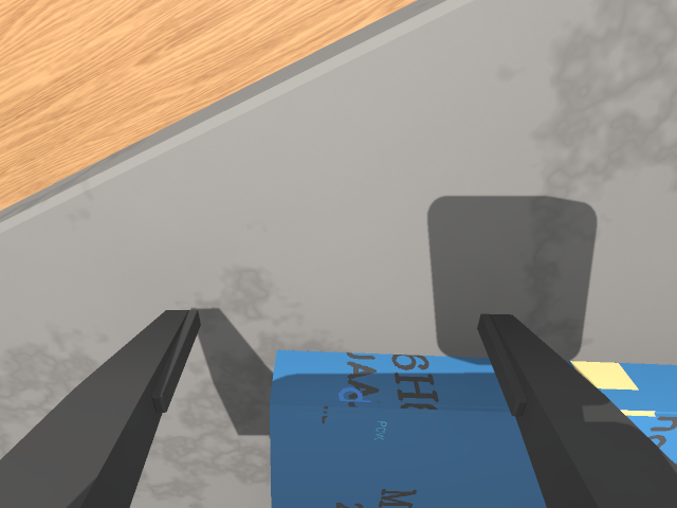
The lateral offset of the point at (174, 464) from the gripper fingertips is 6.3cm to the left.
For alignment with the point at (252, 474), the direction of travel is left.
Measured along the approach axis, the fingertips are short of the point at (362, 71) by 0.9cm.
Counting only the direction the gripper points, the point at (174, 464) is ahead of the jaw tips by 0.7cm.
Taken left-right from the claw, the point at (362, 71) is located 0.5cm to the right.
